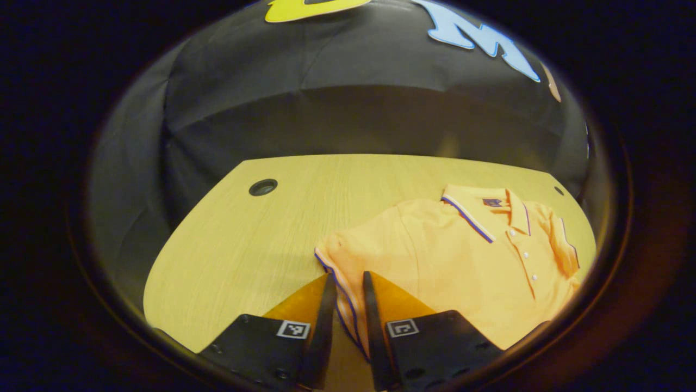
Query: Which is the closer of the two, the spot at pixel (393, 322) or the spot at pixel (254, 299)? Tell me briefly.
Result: The spot at pixel (393, 322), it seems.
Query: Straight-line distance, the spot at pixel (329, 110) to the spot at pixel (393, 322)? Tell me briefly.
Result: Estimated: 403 millimetres.
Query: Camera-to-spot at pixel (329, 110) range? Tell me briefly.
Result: 333 millimetres or so.
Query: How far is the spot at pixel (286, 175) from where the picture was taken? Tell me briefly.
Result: It's about 327 millimetres away.
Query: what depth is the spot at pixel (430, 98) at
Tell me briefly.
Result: The camera is 281 millimetres from the spot at pixel (430, 98).
